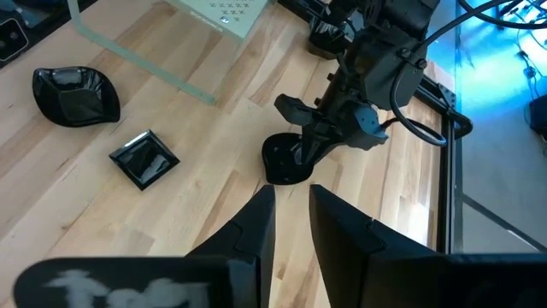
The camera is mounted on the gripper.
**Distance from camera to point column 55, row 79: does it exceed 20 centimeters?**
Yes

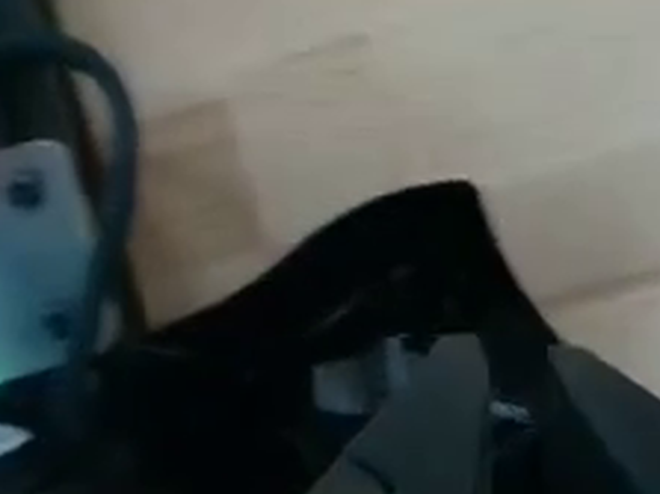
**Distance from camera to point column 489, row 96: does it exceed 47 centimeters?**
No

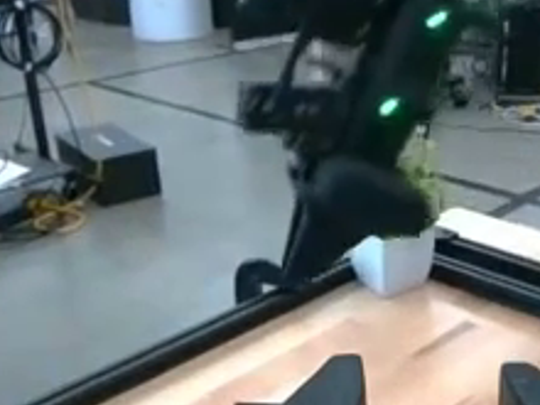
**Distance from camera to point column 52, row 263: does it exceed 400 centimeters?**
No

